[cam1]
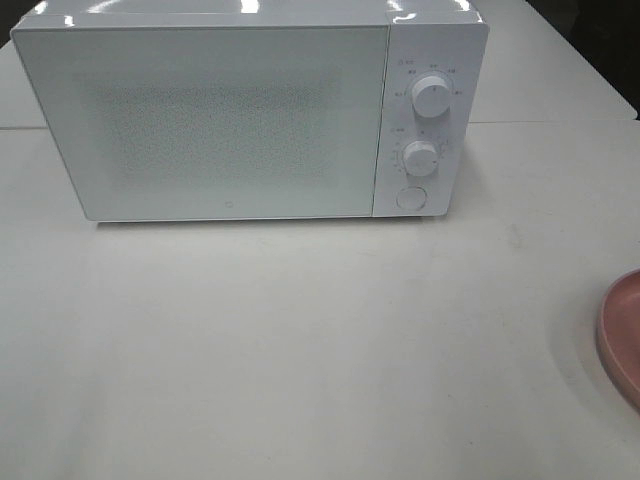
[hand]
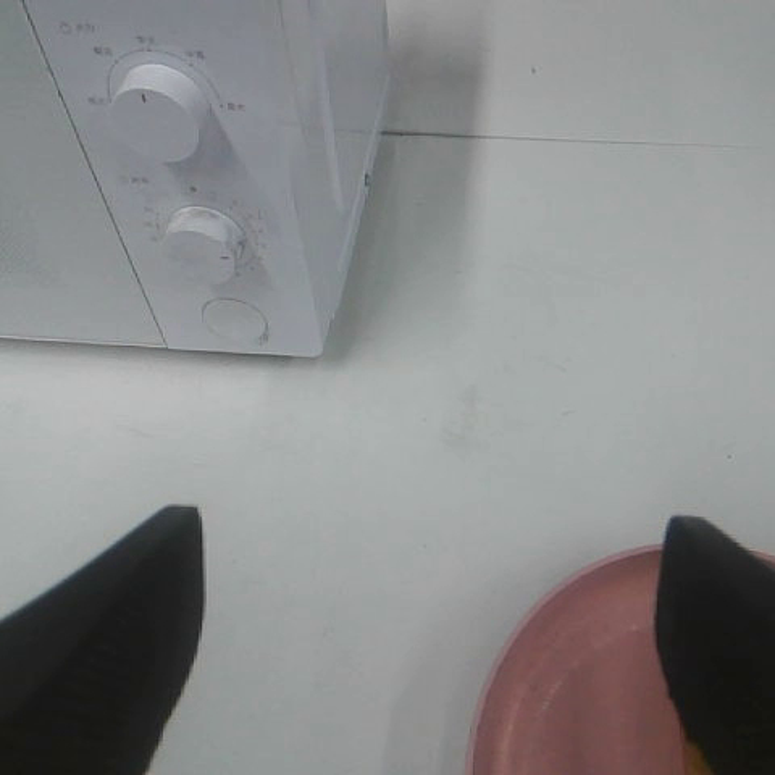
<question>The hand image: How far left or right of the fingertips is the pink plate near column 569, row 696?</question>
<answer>Right: 5.9cm.</answer>
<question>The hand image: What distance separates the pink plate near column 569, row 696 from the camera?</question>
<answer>34.8cm.</answer>
